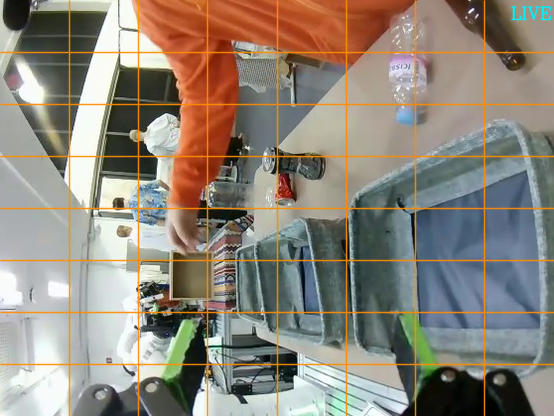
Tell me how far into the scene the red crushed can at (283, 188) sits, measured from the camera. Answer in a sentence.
The distance between the camera and the red crushed can at (283, 188) comes out to 925 millimeters.
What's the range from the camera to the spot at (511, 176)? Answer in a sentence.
The distance between the camera and the spot at (511, 176) comes out to 320 millimeters.
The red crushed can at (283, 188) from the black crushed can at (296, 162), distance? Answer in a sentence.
Taking depth into account, the red crushed can at (283, 188) and the black crushed can at (296, 162) are 174 millimeters apart.
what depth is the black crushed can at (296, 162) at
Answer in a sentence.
The range from the camera to the black crushed can at (296, 162) is 759 millimeters.
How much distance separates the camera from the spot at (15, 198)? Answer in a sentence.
In this image, the depth of the spot at (15, 198) is roughly 2752 millimeters.
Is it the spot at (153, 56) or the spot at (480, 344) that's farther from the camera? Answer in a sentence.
Of the spot at (153, 56) and the spot at (480, 344), the one farther from the camera is the spot at (153, 56).
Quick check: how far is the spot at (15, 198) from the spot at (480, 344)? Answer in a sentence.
As the crow flies, the spot at (15, 198) to the spot at (480, 344) is 3654 millimeters.
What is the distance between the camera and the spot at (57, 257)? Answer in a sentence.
The depth of the spot at (57, 257) is 4078 millimeters.
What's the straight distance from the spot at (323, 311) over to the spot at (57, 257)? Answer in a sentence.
Measured in 3D, the distance from the spot at (323, 311) to the spot at (57, 257) is 4660 millimeters.
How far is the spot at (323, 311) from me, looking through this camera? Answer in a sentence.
Measured from the camera, the spot at (323, 311) is 545 millimeters away.
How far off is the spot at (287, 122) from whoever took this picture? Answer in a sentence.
The distance from the camera to the spot at (287, 122) is 3334 millimeters.
